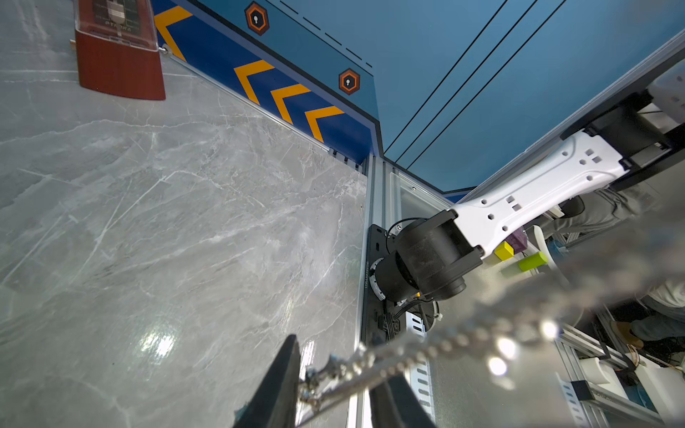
depth at point <257, 155> = 39.6 centimeters.
further back: point <500, 108> or point <79, 82> = Point <500, 108>.
point <87, 124> depth estimate = 29.0 centimeters.
foreground pick, point <596, 50> vs point <289, 276> = Point <289, 276>.
